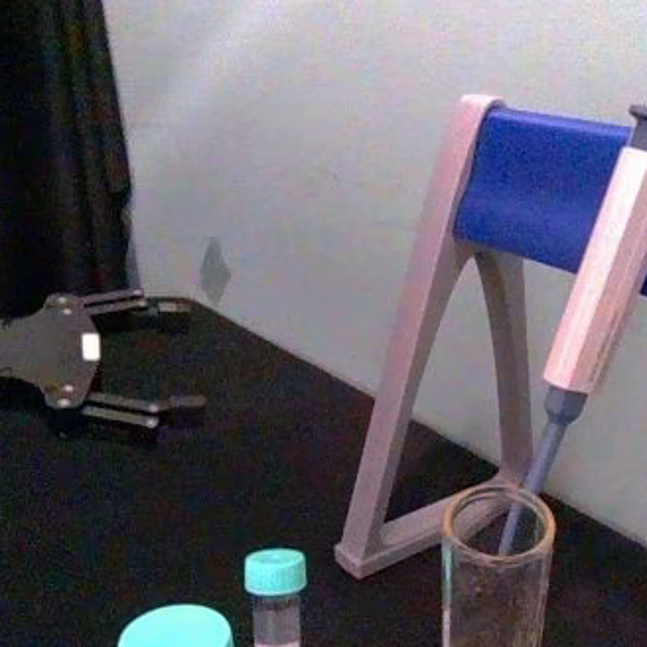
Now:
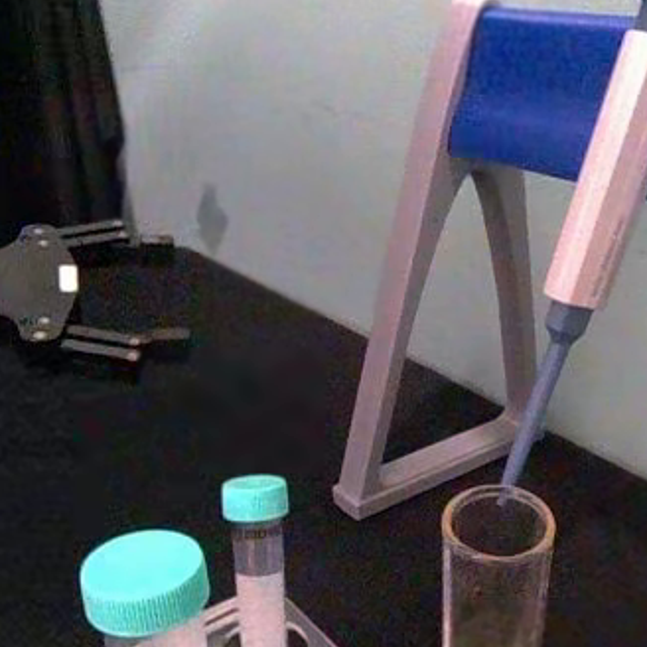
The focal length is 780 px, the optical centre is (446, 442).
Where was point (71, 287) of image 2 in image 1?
[94, 355]
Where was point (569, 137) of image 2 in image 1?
[569, 233]
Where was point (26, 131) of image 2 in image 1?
[36, 183]
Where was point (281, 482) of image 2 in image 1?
[299, 556]
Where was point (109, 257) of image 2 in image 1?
[129, 325]
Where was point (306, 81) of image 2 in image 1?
[313, 150]
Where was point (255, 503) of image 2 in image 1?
[276, 578]
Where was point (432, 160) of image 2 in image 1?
[439, 244]
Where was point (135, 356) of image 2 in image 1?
[153, 423]
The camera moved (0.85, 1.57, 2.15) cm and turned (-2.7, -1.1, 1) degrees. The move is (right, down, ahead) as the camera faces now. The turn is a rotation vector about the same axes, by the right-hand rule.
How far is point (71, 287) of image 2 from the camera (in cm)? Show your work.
Match in image 1: (94, 355)
Lens distortion: small
Without the rotation = (94, 355) rotated by (2.7, 1.1, -1) degrees = (108, 324)
Disparity in x = 108 − 71 = 37 px
Pixels from centre = 108 − 446 = -338 px
Depth = (focal length × move right − pixels from centre × move ahead) ÷ disparity = (780 × 0.85 − (-338) × 2.15) ÷ 37 = (663 − (-726.7)) ÷ 37 = 1389.7 ÷ 37 = 37.6 cm
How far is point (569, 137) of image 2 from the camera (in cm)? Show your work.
Match in image 1: (569, 233)
Lens distortion: small
Without the rotation = (569, 233) rotated by (2.7, 1.1, -1) degrees = (582, 190)
Disparity in y = 190 − 137 = 53 px
Pixels from centre = 190 − 442 = -252 px
Depth = (focal length × move down − pixels from centre × move ahead) ÷ disparity = (780 × 1.57 − (-252) × 2.15) ÷ 53 = (1224.6 − (-541.8)) ÷ 53 = 1766.4 ÷ 53 = 33.3 cm
